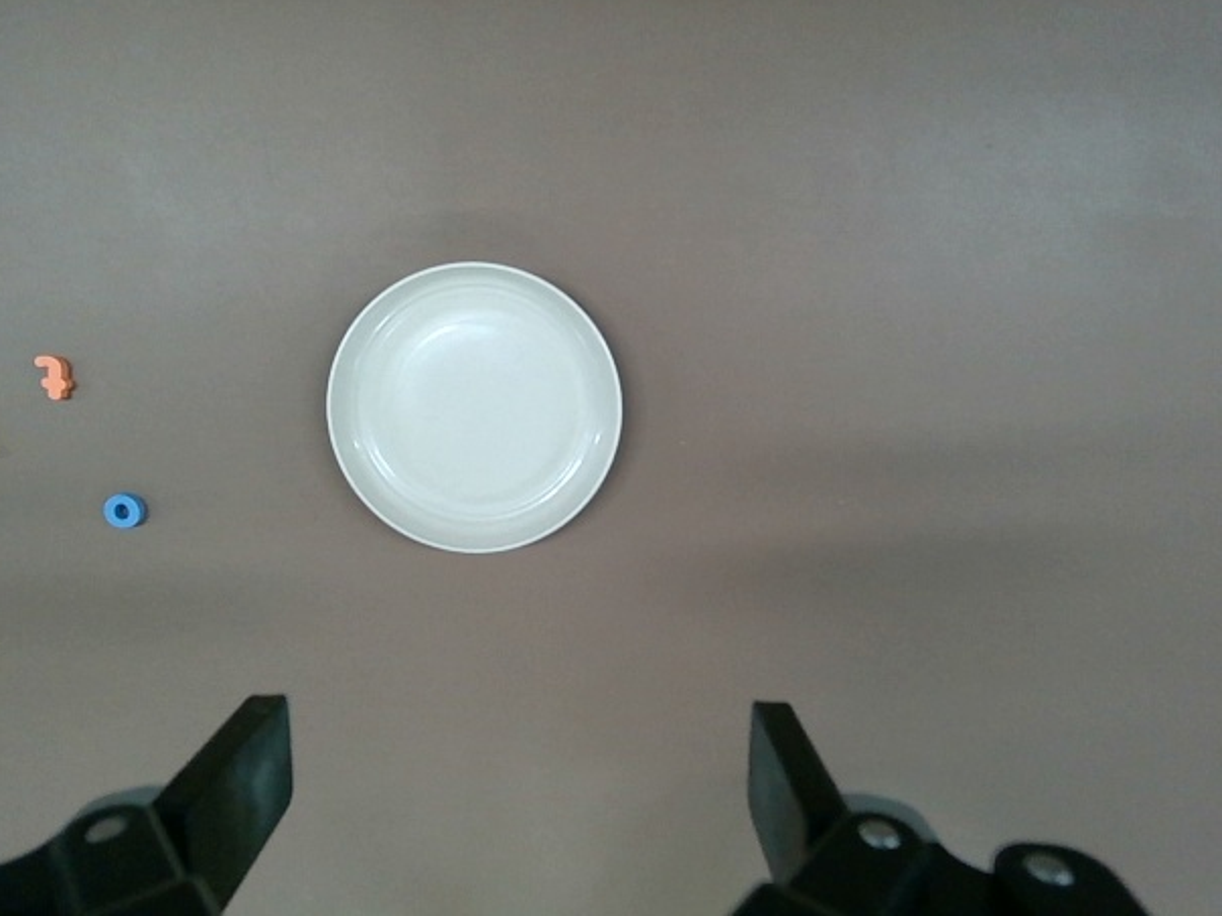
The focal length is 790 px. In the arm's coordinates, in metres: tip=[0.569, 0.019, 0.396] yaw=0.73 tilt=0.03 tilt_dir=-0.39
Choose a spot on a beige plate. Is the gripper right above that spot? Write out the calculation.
Beige plate: pixel (475, 408)
Spot straight below the gripper: (550, 437)
Error right in the image ≈ -0.052 m
Error up in the image ≈ 0.021 m
Image right, in the arm's axes = (cos(yaw), sin(yaw)) = (cos(0.73), sin(0.73)) = (0.745, 0.667)
Image up, in the arm's axes = (-sin(yaw), cos(yaw)) = (-0.667, 0.745)
Move = error right * image right + error up * image up = -0.052 * (0.745, 0.667) + 0.021 * (-0.667, 0.745) = (-0.053, -0.019) m
Goal = tip + move = (0.569, 0.019) + (-0.053, -0.019) = (0.516, 0.000) m
Length of the move = sqrt((-0.053)^2 + (-0.019)^2) = 0.056 m
Lined up (within 0.02 m)? 0.056 >= 0.02, so no
